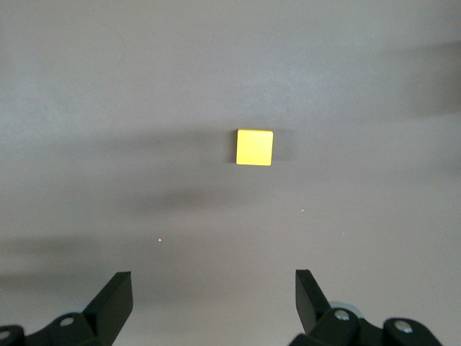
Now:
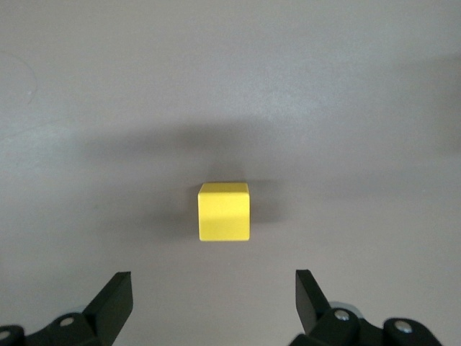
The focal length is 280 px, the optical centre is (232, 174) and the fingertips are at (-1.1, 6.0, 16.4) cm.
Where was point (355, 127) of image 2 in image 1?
[350, 94]
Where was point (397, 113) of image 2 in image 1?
[383, 86]
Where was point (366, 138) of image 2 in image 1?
[358, 102]
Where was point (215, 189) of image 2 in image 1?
[248, 130]
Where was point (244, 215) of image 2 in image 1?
[268, 148]
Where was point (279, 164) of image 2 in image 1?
[293, 118]
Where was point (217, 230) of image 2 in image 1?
[248, 157]
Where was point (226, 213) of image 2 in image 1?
[256, 145]
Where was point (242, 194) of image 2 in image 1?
[268, 132]
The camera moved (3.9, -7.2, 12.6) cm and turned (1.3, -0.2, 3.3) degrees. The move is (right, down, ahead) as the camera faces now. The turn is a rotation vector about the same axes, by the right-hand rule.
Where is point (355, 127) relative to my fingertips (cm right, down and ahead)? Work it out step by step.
Same point in image 1: (350, 94)
Lens distortion: small
Without the rotation = (350, 94) rotated by (-1.3, 0.2, -3.3) degrees = (346, 94)
Shift in y = 94 - 127 = -33 px
Pixels from centre = 94 - 174 = -80 px
Depth = (focal length * move down - pixels from centre * move ahead) / shift = (280 * (-7.2) - (-80) * 12.6) / (-33) = (-2016 - (-1008)) / (-33) = -1008 / (-33) = 30.5 cm
Right of the camera ≈ 13.6 cm
Down from the camera ≈ -5.2 cm
From the fingertips = (right, down, depth) - fingertips = (13.6, -5.2, 30.5) - (-1.1, 6.0, 16.4) = (14.7, -11.2, 14.1) cm
Between the fingers? no
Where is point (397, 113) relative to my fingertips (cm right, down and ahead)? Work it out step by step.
Same point in image 1: (383, 86)
Lens distortion: small, but the parallax is too slight for a reliable depth
Estimated depth ≈ 29.5 cm
Right of the camera ≈ 17.6 cm
Down from the camera ≈ -6.5 cm
From the fingertips = (right, down, depth) - fingertips = (17.6, -6.5, 29.5) - (-1.1, 6.0, 16.4) = (18.7, -12.5, 13.1) cm
Between the fingers? no
